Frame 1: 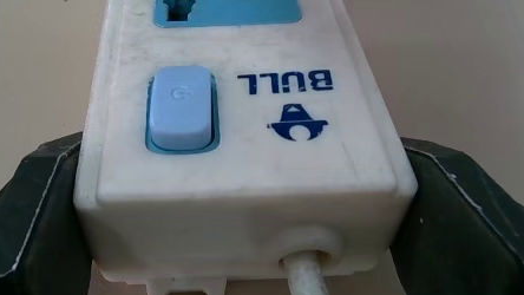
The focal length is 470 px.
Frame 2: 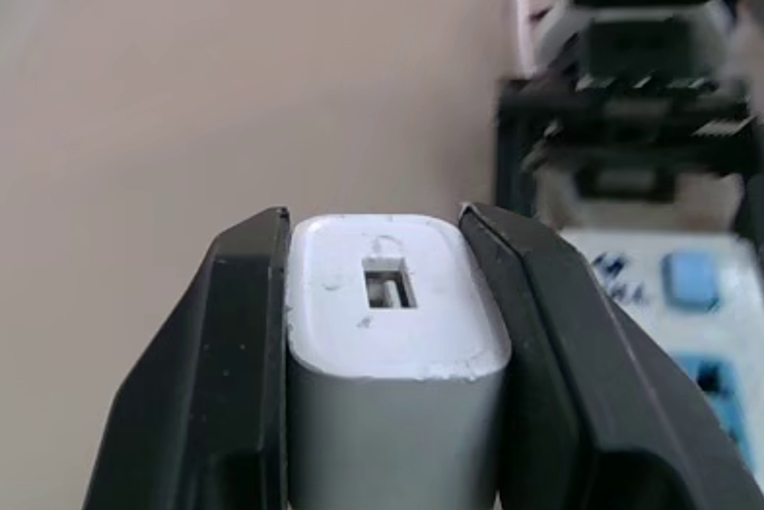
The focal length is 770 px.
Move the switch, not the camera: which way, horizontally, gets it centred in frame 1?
right
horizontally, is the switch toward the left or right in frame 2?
right
